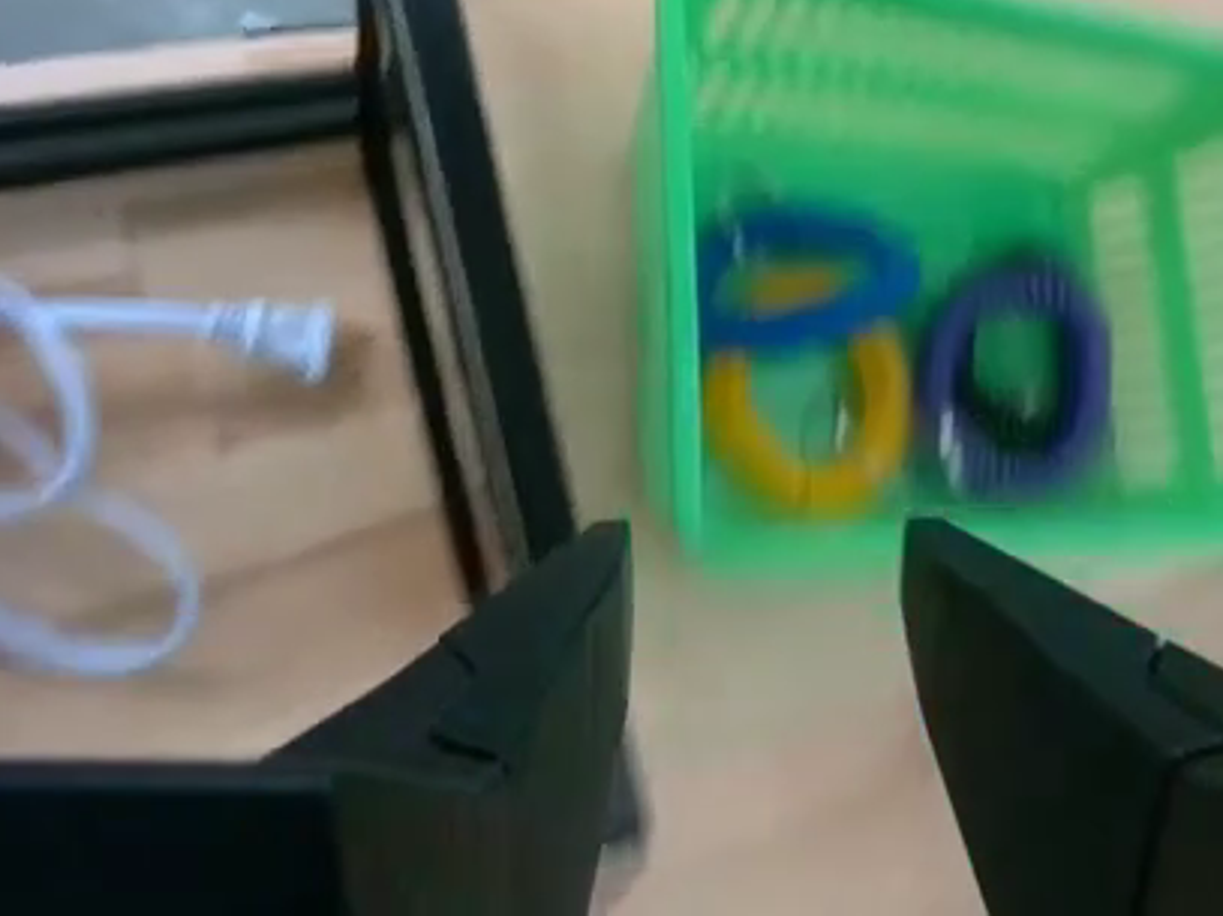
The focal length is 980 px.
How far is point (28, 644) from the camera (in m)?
0.279
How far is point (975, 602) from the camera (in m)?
0.087
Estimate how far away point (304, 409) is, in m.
0.322
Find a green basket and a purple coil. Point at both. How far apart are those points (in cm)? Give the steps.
Green basket: at (1017, 118), depth ≈ 24.1 cm
Purple coil: at (1011, 461), depth ≈ 24.3 cm
Difference across the image ≈ 8.5 cm
Depth difference = 24.3 - 24.1 = 0.2 cm
Straight-line distance = √(difference across the image² + depth difference²) = √(8.5² + 0.2²) = 8.5 cm
